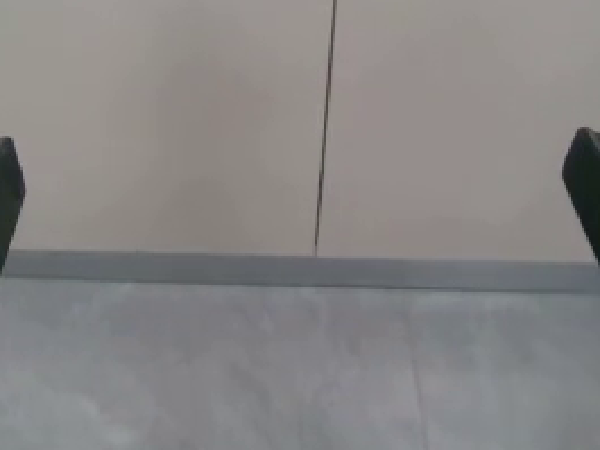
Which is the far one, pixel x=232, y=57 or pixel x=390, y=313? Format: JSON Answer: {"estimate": "pixel x=390, y=313"}
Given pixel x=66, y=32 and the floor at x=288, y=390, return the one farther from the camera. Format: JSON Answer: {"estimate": "floor at x=288, y=390"}
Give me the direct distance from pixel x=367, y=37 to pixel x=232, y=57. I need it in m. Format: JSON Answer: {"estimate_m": 0.129}
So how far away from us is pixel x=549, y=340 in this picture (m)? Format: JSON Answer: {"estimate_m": 0.976}
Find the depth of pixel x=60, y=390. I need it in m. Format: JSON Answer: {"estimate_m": 0.891}
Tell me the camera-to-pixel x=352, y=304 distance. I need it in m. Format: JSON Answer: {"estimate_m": 1.013}
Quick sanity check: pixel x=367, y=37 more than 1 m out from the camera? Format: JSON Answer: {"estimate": false}
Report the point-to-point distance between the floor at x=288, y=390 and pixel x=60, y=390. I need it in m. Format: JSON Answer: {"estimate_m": 0.278}
